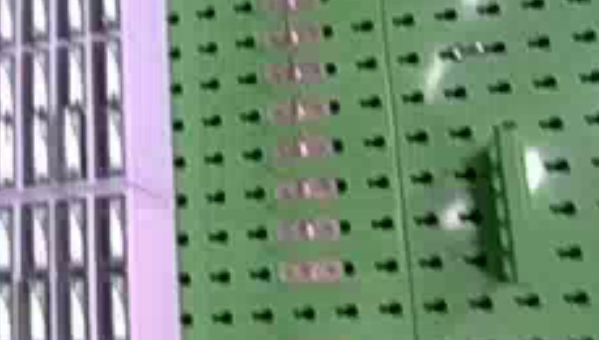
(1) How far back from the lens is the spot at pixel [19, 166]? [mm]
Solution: about 569 mm
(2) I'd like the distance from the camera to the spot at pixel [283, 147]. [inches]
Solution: about 28.0 in
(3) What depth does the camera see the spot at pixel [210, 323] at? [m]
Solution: about 0.671 m
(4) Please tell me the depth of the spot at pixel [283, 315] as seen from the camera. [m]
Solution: about 0.666 m
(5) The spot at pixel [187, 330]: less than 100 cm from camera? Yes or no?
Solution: yes
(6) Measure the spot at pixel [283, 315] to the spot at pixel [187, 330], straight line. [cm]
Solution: about 12.1 cm
